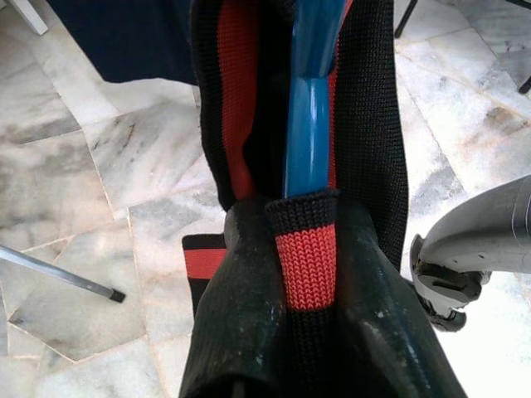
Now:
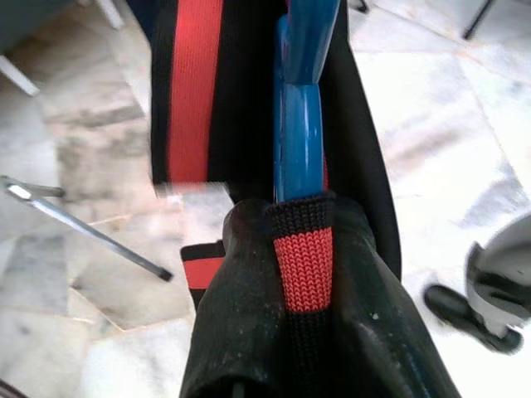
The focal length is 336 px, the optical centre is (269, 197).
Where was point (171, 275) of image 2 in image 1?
[124, 295]
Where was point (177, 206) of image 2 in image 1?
[124, 222]
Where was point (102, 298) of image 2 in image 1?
[47, 330]
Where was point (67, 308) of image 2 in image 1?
[7, 347]
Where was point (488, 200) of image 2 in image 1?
[427, 189]
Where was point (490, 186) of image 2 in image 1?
[428, 176]
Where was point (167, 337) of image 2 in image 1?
[124, 362]
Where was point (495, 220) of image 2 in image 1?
[435, 207]
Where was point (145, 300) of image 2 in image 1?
[97, 325]
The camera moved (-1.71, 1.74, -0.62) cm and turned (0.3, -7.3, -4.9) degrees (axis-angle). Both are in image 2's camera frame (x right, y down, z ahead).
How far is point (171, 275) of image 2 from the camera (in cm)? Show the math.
In image 1: (124, 295)
Lens distortion: small
Corrected for the turn = (124, 295) rotated by (-0.3, 7.3, 4.9) degrees = (165, 282)
Parallax in y = 282 - 275 = 7 px, too small to triangulate
Depth ≈ 85.6 cm
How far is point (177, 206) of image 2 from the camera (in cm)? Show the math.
In image 1: (124, 222)
Lens distortion: small
Corrected for the turn = (124, 222) rotated by (-0.3, 7.3, 4.9) degrees = (171, 212)
Parallax in x = 171 - 177 = -6 px, too small to triangulate
Depth ≈ 93.4 cm
